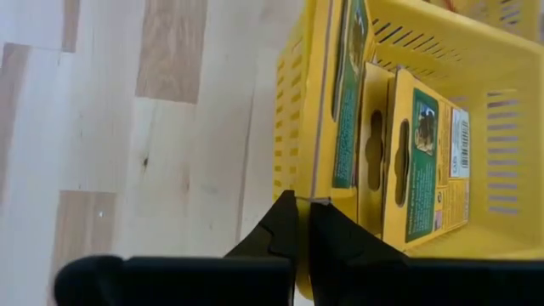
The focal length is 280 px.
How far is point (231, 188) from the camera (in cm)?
22.0
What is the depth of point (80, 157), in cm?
19.9
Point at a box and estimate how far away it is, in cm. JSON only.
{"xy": [427, 160], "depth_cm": 17.5}
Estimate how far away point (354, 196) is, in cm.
13.8
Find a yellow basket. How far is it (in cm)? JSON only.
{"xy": [474, 62], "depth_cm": 18.9}
